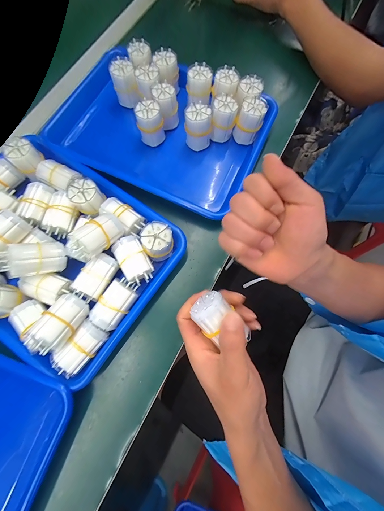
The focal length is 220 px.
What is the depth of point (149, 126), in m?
0.33
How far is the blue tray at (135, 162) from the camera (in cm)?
37.6
